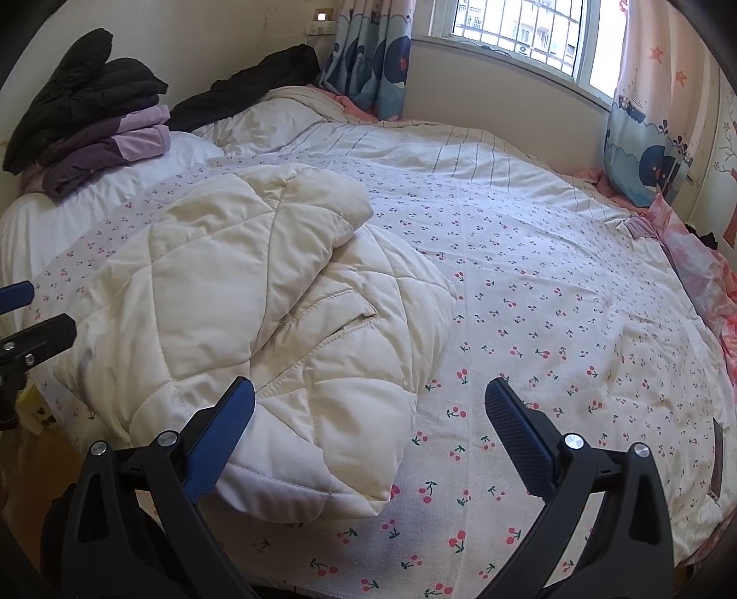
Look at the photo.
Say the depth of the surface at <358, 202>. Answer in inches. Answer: Around 8.9in.
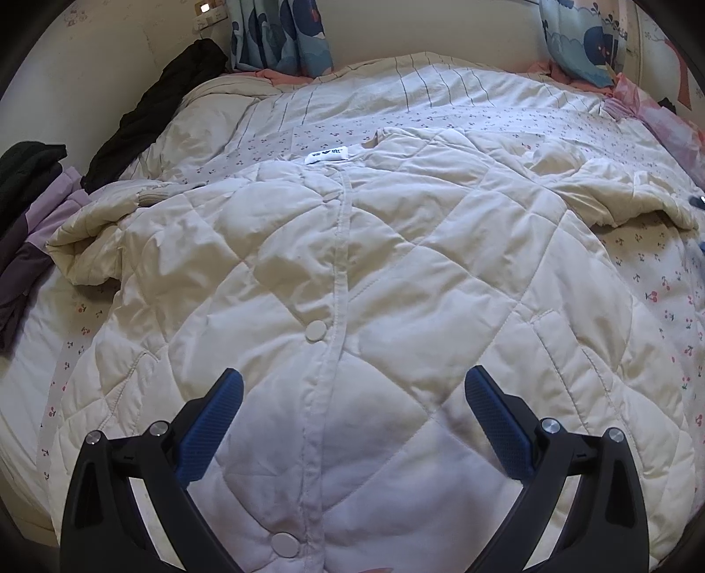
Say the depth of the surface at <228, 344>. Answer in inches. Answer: Around 6.4in.
